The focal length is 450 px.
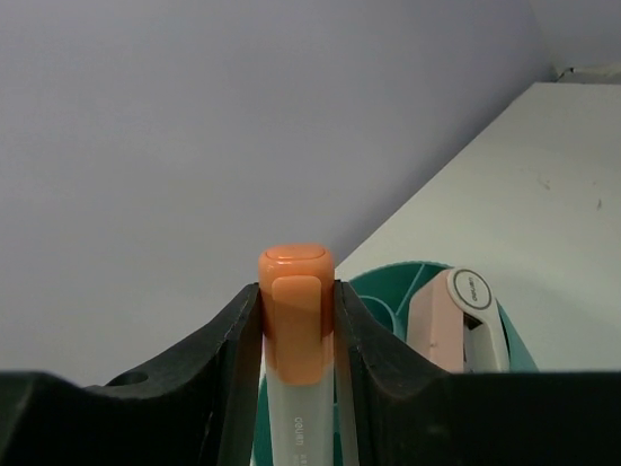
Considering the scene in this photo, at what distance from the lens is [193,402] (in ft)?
0.20

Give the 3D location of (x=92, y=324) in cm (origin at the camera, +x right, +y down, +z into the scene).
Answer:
(-20.7, 8.7, 42.3)

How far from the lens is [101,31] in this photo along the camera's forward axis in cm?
35.7

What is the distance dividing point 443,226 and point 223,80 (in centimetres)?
24.0

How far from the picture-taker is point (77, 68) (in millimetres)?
359

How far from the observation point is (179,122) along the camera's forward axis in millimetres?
396

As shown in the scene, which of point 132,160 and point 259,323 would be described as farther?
point 132,160

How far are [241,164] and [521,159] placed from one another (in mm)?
263

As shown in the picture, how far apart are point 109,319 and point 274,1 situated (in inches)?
13.05

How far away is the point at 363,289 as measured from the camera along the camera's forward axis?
0.28 meters

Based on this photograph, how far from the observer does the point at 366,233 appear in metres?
0.49

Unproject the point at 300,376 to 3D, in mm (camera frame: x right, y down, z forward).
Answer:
(-3, 46, 143)

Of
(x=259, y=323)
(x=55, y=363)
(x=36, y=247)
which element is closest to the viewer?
(x=259, y=323)

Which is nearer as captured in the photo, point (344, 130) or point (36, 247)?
point (36, 247)

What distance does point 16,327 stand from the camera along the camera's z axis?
0.40 m

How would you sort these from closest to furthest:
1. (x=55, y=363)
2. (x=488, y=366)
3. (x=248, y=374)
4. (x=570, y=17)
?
(x=248, y=374), (x=488, y=366), (x=55, y=363), (x=570, y=17)

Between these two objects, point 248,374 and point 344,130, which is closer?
point 248,374

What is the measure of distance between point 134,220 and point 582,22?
48.5 centimetres

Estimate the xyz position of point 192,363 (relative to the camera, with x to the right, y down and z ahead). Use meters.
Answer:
(-0.022, 0.024, 0.083)

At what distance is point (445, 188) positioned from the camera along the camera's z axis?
1.485 feet

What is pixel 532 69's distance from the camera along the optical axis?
1.663 ft

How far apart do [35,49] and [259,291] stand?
0.33 metres

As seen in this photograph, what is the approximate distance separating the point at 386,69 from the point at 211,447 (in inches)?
17.10
